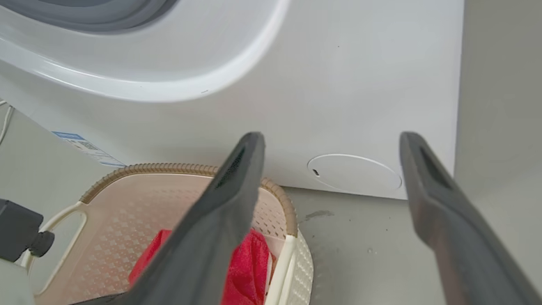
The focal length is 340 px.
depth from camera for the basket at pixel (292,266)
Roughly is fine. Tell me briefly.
Looking through the camera, the basket at pixel (292,266) is about 33 cm away.
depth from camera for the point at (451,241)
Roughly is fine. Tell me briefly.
Looking through the camera, the point at (451,241) is about 7 cm away.
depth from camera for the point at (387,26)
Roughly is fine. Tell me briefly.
Looking through the camera, the point at (387,26) is about 20 cm away.
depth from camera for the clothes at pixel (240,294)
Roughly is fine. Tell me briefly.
Looking through the camera, the clothes at pixel (240,294) is about 46 cm away.
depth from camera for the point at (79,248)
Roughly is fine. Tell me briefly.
Looking through the camera, the point at (79,248) is about 48 cm away.
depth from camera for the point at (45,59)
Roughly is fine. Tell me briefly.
Looking through the camera, the point at (45,59) is about 43 cm away.
